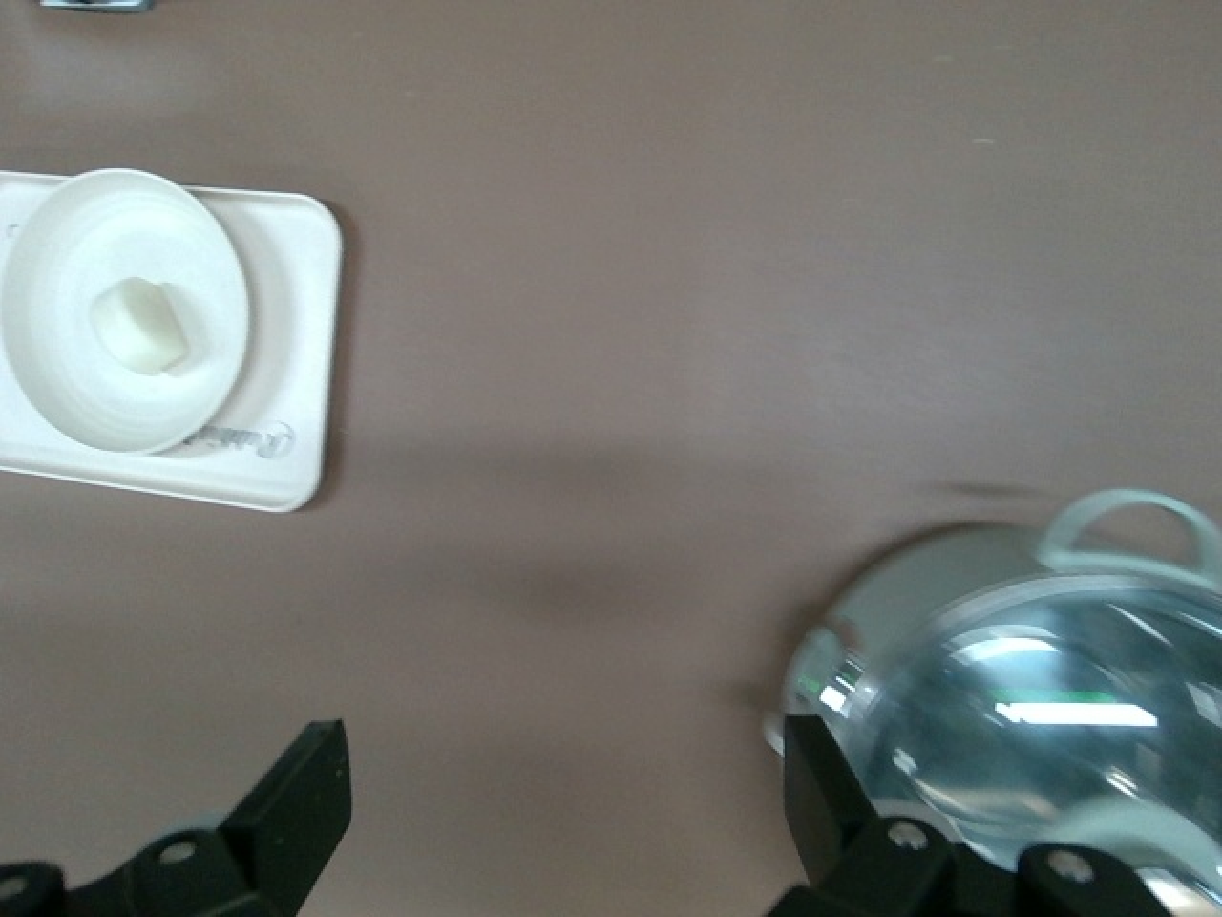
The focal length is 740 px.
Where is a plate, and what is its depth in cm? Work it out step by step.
Pixel: (107, 228)
Edge pixels: (125, 170), (125, 451)
Apparent size = 451 - 170 = 281 px
Physical size ≈ 19.9 cm
Distance = focal length · physical size / apparent size = 740 · 19.9 / 281 = 52.4 cm
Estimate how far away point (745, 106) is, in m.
0.46
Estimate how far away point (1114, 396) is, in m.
0.43
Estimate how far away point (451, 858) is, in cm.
52.2
